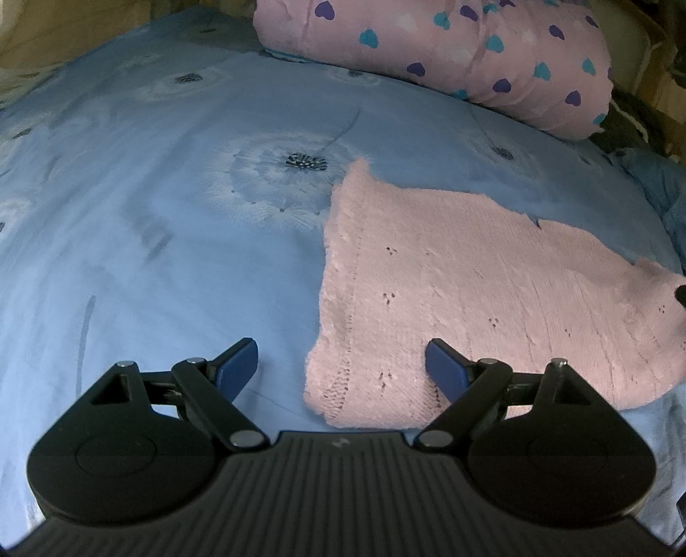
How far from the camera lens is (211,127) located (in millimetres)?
350

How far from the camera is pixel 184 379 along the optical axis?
8.4 centimetres

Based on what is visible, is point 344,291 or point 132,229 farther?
point 132,229

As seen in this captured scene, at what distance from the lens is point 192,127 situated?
34.5cm

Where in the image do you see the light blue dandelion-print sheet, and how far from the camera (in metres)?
(149, 223), 0.235 metres

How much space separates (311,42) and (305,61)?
6.1 cm

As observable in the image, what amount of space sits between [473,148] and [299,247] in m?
0.364

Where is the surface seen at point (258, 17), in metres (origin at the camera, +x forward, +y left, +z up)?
(0.510, 0.181, 0.545)

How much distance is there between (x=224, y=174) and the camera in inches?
11.42

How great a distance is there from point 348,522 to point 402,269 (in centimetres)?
18.1

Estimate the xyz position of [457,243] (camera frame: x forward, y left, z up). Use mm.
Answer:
(250, -94, 22)

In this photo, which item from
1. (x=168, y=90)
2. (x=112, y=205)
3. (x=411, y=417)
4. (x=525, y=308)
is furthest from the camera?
(x=168, y=90)

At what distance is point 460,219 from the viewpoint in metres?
0.280

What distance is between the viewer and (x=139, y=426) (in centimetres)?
5.5

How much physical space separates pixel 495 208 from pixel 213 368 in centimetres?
30.8

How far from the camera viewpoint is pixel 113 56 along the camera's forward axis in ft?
1.795

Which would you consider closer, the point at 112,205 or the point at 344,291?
the point at 344,291

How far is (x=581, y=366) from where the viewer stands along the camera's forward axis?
0.179m
